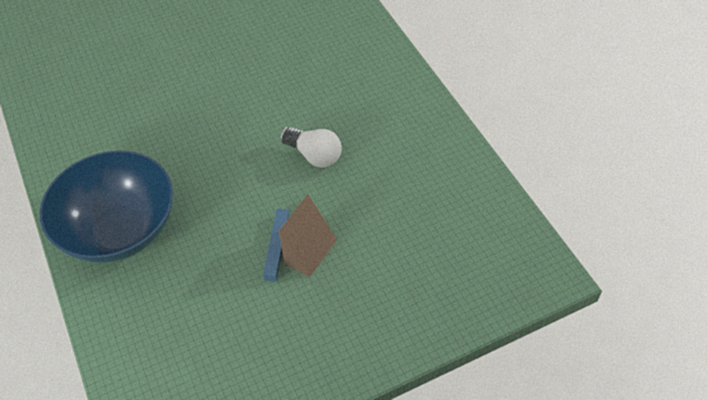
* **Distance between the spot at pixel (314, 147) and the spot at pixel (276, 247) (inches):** 5.7
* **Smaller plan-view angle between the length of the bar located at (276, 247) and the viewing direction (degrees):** 9
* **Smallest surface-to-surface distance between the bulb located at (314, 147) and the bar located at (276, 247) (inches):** 3.0
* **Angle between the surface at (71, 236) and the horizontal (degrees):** 47
